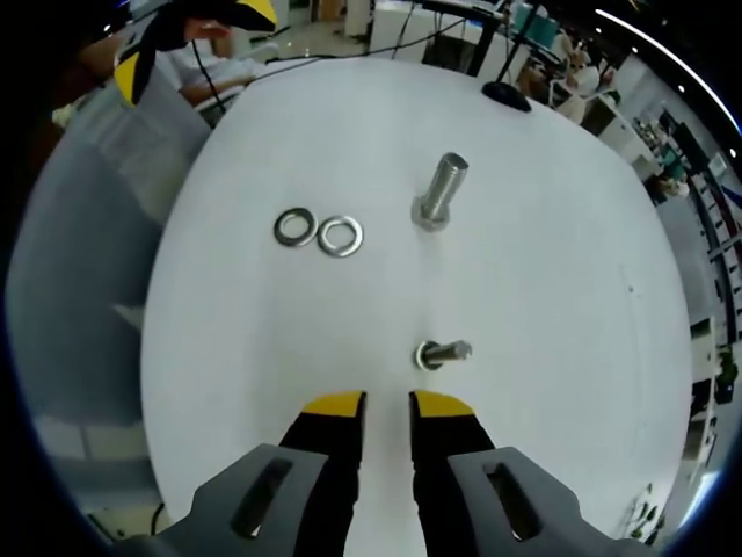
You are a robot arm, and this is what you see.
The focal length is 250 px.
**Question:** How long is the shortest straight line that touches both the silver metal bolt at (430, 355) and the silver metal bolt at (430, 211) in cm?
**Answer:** 8.6 centimeters.

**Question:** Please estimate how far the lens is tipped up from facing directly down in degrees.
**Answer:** 21°.

